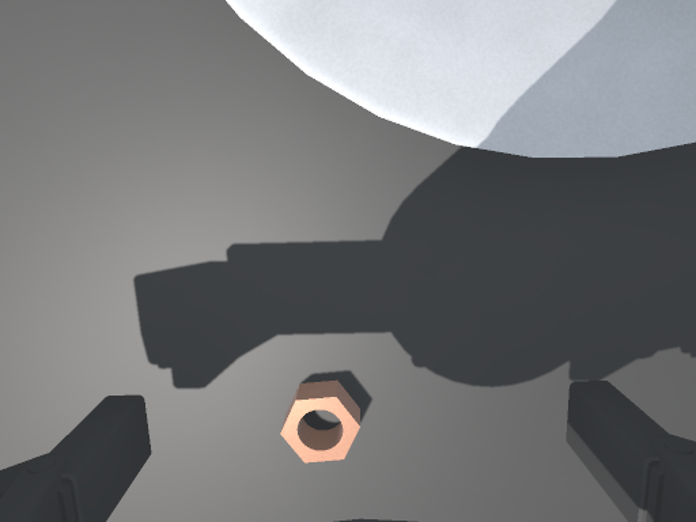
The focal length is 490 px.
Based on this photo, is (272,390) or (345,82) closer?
(345,82)

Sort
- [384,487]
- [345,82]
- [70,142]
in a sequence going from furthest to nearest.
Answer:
1. [384,487]
2. [70,142]
3. [345,82]

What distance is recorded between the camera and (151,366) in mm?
143

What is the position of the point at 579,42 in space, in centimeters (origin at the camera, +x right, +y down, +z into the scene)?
(5.3, -5.0, 11.2)

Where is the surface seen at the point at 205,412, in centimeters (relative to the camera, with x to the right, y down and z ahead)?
(-4.2, 4.5, 14.6)

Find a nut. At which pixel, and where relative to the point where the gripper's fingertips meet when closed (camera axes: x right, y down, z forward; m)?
(318, 439), offset (-0.011, 0.013, 0.021)

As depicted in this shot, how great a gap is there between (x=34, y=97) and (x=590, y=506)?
0.646 ft

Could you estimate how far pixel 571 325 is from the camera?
138 millimetres

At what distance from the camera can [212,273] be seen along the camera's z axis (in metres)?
0.14

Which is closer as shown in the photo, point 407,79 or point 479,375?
point 407,79

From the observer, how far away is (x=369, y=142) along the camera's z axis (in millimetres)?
128

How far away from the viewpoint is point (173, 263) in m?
0.14

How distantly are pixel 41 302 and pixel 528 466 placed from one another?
150mm

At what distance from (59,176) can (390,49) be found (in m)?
0.09

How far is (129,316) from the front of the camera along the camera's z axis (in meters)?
0.14

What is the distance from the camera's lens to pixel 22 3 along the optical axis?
0.400 ft

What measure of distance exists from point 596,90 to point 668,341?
76 mm

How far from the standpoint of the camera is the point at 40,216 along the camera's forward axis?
13.3cm
